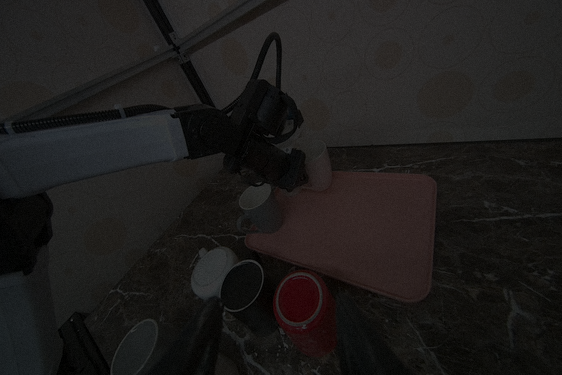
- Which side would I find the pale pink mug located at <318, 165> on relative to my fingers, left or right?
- right
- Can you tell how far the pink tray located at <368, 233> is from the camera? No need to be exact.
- 42 cm
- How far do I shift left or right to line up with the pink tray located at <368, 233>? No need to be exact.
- right: 18 cm
